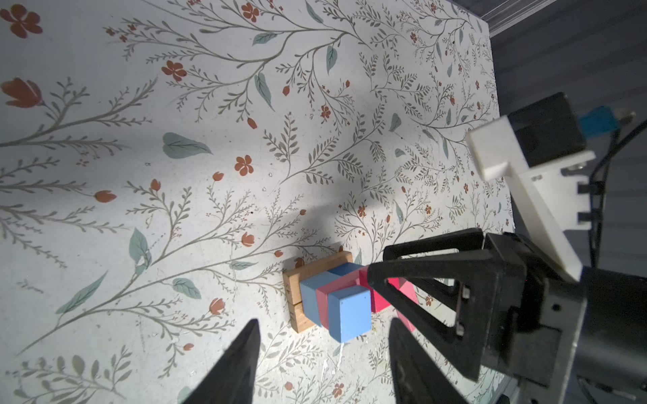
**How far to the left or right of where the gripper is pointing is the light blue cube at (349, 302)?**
right: 0.019 meters

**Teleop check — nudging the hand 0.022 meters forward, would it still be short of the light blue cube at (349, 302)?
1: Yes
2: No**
1

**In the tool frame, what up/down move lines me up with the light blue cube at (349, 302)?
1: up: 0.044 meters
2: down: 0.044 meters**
2

